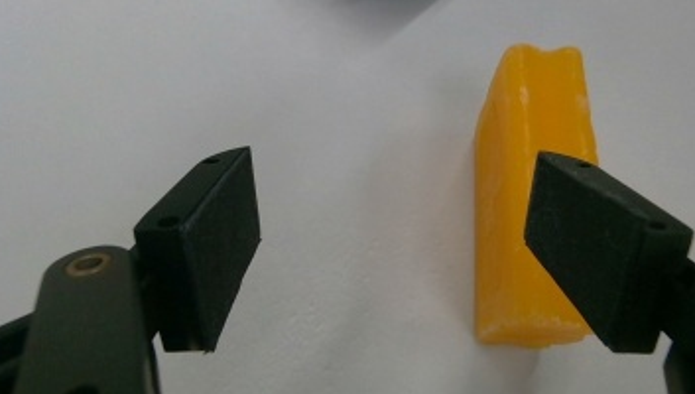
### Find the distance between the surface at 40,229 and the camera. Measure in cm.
21.1 centimeters.

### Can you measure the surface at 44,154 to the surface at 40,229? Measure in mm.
43 millimeters.

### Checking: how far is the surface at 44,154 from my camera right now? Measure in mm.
228 millimeters.

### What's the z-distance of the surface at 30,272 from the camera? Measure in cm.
20.2 centimeters.

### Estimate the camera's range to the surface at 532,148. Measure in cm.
14.7 centimeters.

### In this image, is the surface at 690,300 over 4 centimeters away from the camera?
Yes.

